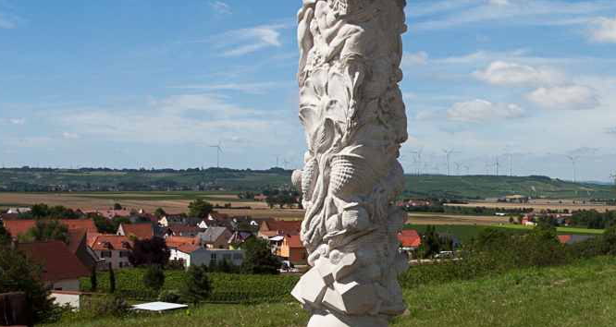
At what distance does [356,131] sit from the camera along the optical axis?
7.06m

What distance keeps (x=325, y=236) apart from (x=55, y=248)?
120 feet

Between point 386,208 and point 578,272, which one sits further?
point 578,272

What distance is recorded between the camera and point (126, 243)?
3048 inches

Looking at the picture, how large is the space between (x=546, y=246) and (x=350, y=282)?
76.3ft

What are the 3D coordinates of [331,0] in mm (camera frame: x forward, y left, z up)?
(7214, -238, 1592)

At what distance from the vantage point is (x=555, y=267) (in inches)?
861

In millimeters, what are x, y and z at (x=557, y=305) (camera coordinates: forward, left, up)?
(13604, -4772, -2725)

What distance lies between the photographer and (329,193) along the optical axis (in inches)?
283

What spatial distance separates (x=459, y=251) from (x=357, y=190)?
23.7 metres

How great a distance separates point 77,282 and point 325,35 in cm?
3462

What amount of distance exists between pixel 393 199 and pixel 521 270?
15.9 m

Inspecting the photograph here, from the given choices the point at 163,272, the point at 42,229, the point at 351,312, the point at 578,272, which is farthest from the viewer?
the point at 42,229

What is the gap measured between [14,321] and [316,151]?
744cm

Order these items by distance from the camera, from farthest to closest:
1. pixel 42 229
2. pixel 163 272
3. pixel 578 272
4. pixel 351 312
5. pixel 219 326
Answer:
1. pixel 42 229
2. pixel 163 272
3. pixel 578 272
4. pixel 219 326
5. pixel 351 312

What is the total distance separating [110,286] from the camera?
159ft

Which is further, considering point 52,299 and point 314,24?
point 52,299

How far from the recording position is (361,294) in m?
6.90

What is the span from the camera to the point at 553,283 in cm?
1728

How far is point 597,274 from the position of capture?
57.3ft

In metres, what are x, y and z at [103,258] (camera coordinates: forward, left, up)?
(75.00, 19.94, -9.35)

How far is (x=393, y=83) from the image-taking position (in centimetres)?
732

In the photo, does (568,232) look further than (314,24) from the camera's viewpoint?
Yes
